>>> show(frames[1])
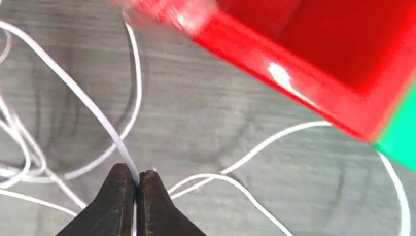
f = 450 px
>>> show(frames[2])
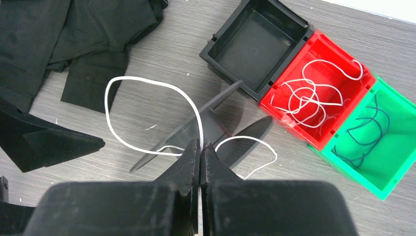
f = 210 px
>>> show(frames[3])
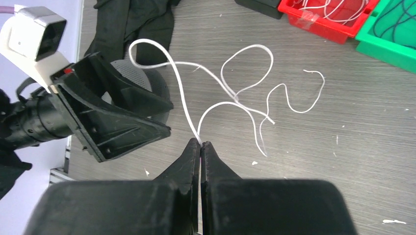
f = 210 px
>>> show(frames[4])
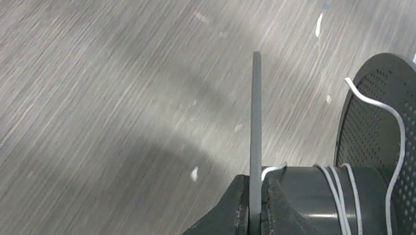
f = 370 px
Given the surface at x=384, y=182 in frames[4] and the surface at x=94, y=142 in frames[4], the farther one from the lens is the surface at x=94, y=142 in frames[4].
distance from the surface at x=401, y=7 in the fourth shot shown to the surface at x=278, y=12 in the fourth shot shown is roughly 8.5 inches
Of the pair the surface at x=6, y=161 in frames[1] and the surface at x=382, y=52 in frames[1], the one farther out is the surface at x=6, y=161 in frames[1].
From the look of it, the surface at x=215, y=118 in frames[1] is 7.8 inches from the camera.
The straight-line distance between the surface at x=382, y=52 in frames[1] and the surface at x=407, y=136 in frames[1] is 0.9 inches.
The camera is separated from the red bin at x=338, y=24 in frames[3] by 11.7 inches.
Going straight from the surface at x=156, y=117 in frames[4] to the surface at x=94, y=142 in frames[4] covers 2.2 inches.
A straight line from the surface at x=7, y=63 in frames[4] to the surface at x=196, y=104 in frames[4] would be 6.0 inches long.
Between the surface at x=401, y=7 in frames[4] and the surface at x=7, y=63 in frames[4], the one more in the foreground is the surface at x=7, y=63 in frames[4].
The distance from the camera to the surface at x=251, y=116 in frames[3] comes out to 17.0 inches.
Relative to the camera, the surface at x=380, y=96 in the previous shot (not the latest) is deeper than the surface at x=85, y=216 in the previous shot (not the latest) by 12.2 inches.
